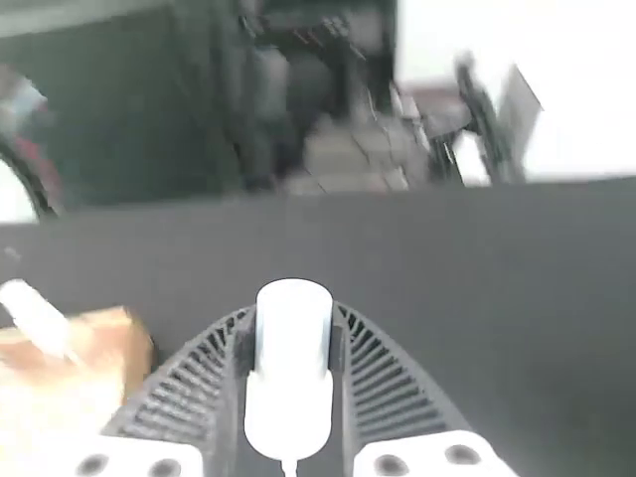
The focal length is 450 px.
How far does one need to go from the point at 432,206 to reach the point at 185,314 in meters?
0.256

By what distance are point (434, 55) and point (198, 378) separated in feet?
5.146

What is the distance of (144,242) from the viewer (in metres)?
0.466

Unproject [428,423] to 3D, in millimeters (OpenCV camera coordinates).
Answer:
(22, 35, 84)

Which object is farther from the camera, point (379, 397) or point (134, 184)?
point (134, 184)

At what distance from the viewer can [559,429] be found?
1.025ft

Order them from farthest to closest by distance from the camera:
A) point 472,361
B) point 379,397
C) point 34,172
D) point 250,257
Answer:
point 34,172 > point 250,257 > point 472,361 > point 379,397

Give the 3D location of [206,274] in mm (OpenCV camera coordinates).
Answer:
(-102, 40, 432)

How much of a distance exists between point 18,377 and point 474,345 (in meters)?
0.368

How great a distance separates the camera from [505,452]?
309 mm

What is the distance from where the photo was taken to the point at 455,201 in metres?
0.443

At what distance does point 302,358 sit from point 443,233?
1.094 feet

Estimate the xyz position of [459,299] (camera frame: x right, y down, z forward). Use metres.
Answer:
(0.124, 0.056, 0.381)

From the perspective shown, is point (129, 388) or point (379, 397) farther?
point (129, 388)

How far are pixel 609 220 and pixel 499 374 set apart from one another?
183mm

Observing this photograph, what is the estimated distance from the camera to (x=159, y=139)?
0.761m

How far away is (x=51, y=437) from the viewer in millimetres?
339

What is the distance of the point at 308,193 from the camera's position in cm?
47.7

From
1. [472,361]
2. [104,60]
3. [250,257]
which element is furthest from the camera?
[104,60]

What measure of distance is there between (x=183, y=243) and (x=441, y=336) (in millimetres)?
264

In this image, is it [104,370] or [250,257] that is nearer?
[104,370]

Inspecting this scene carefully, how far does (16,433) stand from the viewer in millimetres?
346

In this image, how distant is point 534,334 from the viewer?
35.5 centimetres
